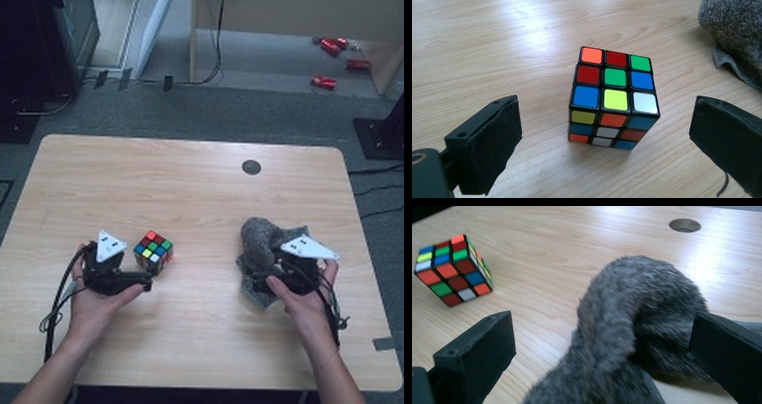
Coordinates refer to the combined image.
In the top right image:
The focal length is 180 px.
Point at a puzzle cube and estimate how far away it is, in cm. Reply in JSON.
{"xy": [613, 98], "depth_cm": 10.3}
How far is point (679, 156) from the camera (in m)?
0.155
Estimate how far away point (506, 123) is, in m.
0.079
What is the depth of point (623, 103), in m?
0.111
